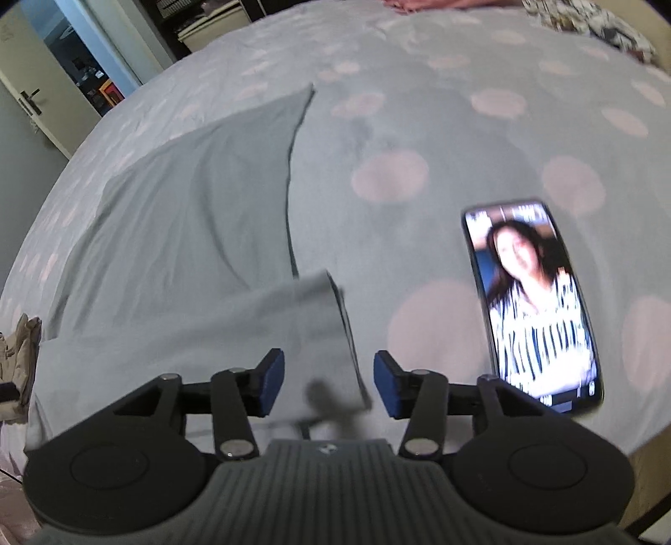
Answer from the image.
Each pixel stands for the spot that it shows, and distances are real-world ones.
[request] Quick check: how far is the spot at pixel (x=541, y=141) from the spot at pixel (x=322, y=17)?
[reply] 88.3 cm.
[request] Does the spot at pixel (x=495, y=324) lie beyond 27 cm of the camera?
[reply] No.
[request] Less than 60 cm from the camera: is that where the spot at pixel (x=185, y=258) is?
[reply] Yes.
